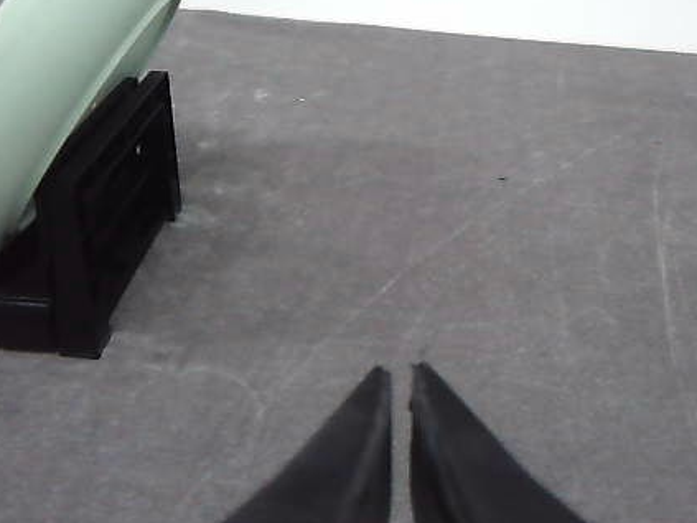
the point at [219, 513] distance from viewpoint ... 256 mm
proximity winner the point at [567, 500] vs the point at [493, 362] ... the point at [567, 500]
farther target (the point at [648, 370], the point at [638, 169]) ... the point at [638, 169]
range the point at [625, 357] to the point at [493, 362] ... 56 mm
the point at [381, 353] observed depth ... 311 mm
